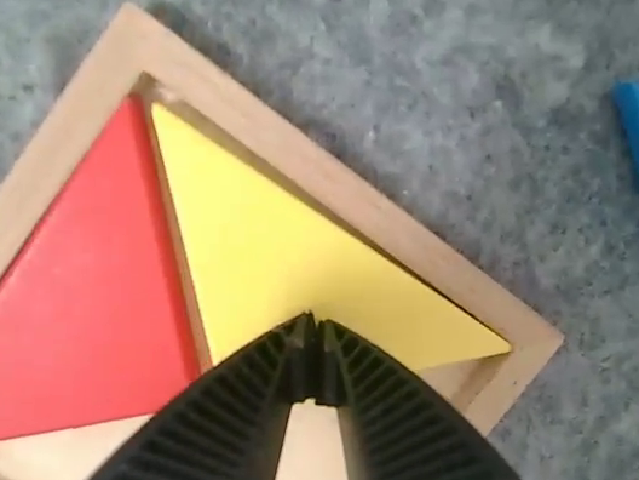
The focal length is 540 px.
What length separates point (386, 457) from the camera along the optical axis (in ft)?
0.279

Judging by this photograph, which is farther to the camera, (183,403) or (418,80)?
(418,80)

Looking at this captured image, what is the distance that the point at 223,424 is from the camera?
92 millimetres

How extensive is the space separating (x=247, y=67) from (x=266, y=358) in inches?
2.46

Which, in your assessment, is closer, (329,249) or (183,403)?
(183,403)

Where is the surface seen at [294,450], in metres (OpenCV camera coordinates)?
(-0.006, 0.053, 0.137)

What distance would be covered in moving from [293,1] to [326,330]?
0.233 ft

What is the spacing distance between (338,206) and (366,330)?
0.030 meters

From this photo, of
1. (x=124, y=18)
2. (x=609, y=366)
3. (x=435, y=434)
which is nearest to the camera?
(x=435, y=434)

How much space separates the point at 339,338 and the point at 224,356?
0.089 ft

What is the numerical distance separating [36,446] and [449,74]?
0.130m

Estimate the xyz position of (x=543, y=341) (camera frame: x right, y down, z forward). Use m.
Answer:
(0.054, 0.024, 0.127)

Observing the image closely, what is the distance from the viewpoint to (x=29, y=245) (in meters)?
0.119

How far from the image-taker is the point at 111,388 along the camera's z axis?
124mm

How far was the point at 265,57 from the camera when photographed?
0.121 metres

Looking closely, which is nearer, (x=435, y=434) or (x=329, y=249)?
(x=435, y=434)

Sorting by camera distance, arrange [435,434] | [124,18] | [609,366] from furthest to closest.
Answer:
[609,366], [124,18], [435,434]

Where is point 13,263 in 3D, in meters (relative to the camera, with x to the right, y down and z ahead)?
(-0.064, 0.005, 0.120)

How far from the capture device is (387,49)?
121 mm

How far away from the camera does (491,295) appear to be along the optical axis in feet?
0.409

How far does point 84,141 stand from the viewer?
0.379 ft

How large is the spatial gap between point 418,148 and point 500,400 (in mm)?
64

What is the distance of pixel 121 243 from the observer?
119 millimetres
